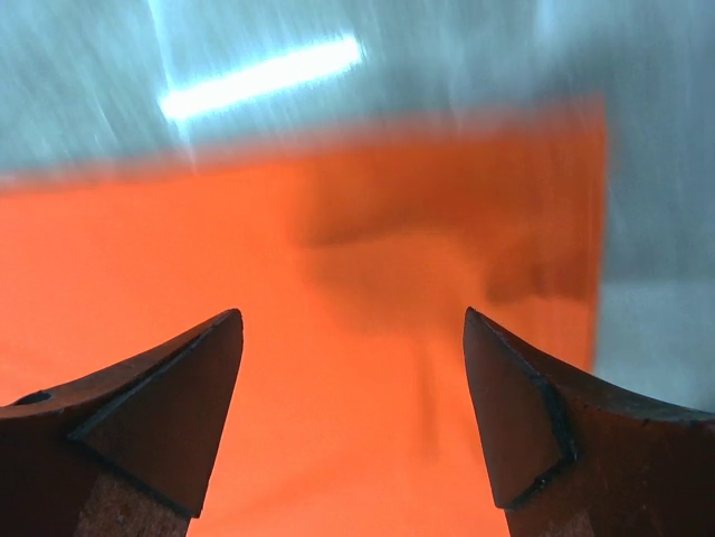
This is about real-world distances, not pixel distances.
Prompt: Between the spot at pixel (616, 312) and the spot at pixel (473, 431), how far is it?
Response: approx. 8.4 centimeters

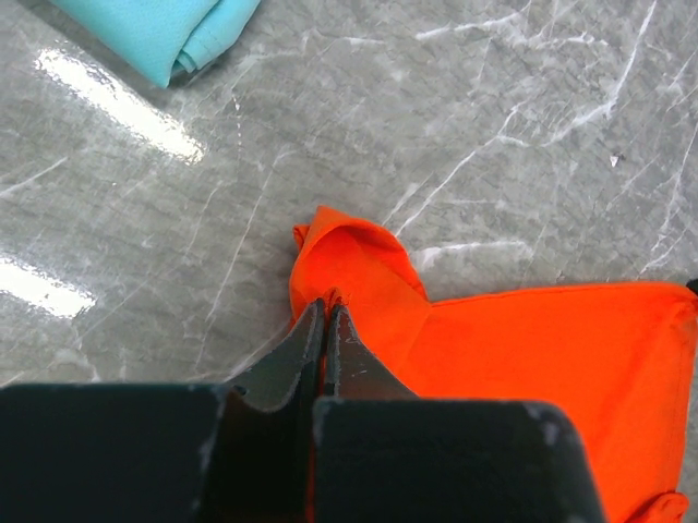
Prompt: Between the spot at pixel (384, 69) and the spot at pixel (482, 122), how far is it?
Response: approx. 7.7 centimeters

